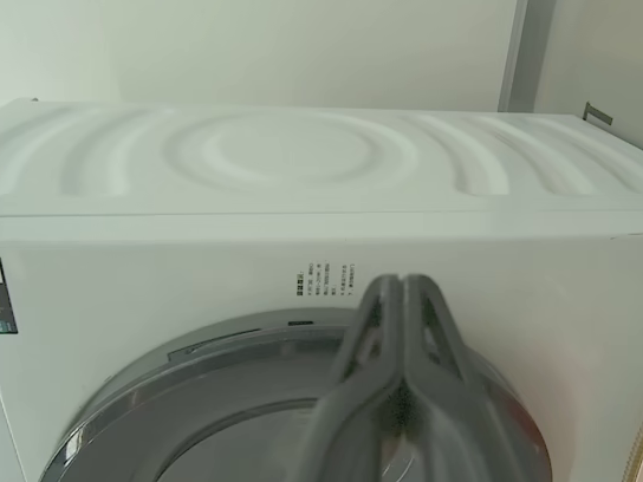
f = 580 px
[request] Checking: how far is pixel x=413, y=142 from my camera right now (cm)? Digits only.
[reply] 66.7
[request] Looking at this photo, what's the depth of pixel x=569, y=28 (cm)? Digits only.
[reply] 93.9
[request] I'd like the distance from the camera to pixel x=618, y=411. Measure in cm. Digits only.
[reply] 51.0
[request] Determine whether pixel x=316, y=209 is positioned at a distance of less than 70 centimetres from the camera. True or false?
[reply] True.
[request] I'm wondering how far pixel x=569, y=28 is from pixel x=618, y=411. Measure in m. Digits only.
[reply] 0.680
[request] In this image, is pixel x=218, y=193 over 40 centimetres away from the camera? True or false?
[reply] True.
